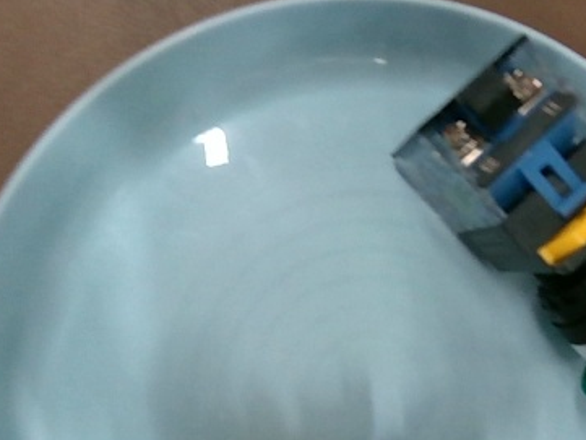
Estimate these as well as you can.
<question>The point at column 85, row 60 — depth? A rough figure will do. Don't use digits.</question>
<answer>Sixteen centimetres.</answer>
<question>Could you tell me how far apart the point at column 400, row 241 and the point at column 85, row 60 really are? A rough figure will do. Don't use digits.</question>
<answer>Nine centimetres.</answer>
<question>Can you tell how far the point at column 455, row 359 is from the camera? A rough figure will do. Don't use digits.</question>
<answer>Sixteen centimetres.</answer>
